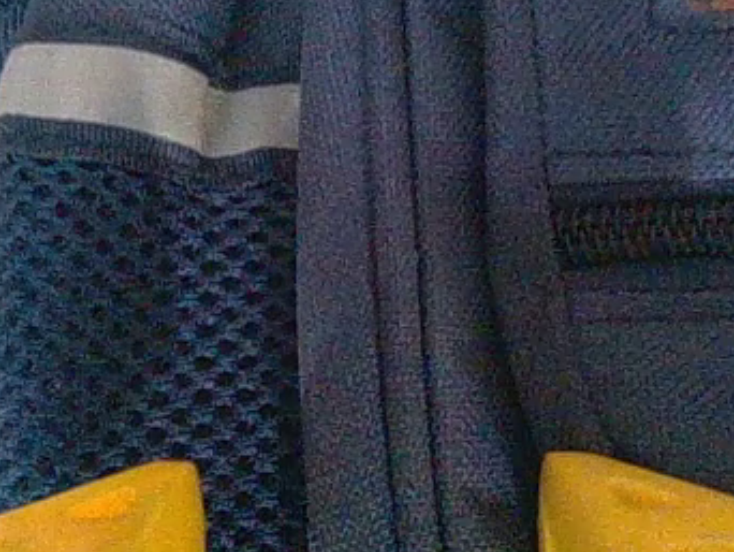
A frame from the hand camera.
1. I want to know how far the spot at (612, 260) is from the camera.
(A) 155 mm (B) 56 mm (C) 93 mm
(C)
2. What's the straight distance from the spot at (54, 20) over to the spot at (84, 477)?
(A) 19 mm (B) 58 mm (C) 33 mm
(B)
3. Estimate the distance that separates the spot at (404, 104) and the spot at (612, 260).
(A) 29 mm (B) 18 mm (C) 11 mm
(A)
4. Estimate the distance between the camera and the spot at (219, 61).
(A) 71 mm (B) 109 mm
(B)
5. Depth estimate for the spot at (84, 477), please.
(A) 63 mm (B) 101 mm
(B)
6. What's the camera's distance to the spot at (404, 104)?
(A) 45 mm (B) 96 mm (C) 205 mm (D) 439 mm
(B)
7. What distance is the spot at (559, 419) from the camera at?
(A) 27 mm (B) 90 mm (C) 50 mm (D) 15 mm
(B)
8. What's the range from the camera to the spot at (213, 187)?
(A) 53 mm (B) 107 mm (C) 26 mm
(B)
